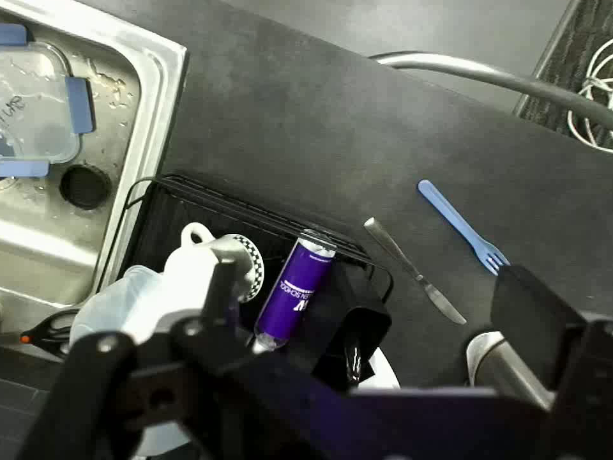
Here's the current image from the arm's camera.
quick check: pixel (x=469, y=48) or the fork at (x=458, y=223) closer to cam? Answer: The fork at (x=458, y=223).
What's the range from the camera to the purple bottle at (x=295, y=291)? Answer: About 56.0 cm.
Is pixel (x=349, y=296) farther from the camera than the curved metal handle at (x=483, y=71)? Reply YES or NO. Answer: NO.
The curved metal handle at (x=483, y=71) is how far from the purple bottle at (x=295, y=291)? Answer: About 38.9 cm.
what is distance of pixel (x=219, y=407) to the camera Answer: About 9.7 cm.
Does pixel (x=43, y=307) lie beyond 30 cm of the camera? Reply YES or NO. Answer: YES.
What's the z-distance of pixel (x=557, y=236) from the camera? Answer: About 65.7 cm.
